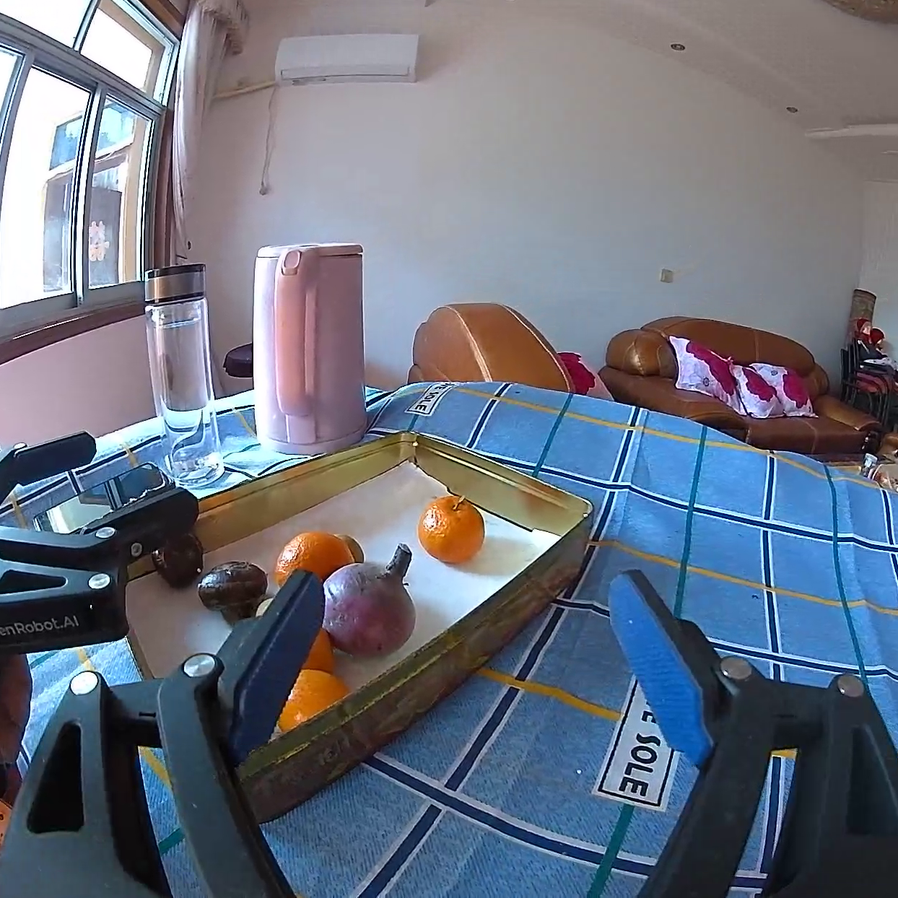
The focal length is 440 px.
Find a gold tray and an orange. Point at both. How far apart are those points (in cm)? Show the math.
Gold tray: pixel (309, 756), depth ~ 13.6 cm
Orange: pixel (450, 525), depth ~ 29.3 cm
Gap in the image plane ~ 8.7 cm
Depth gap = 29.3 - 13.6 = 15.7 cm
Distance = sqrt(gap in the image plane**2 + depth gap**2) = sqrt(8.7**2 + 15.7**2) = 17.9 cm
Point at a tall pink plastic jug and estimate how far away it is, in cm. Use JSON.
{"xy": [309, 290], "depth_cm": 37.1}
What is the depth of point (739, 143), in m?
2.20
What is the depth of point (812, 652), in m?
0.21
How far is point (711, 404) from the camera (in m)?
2.02
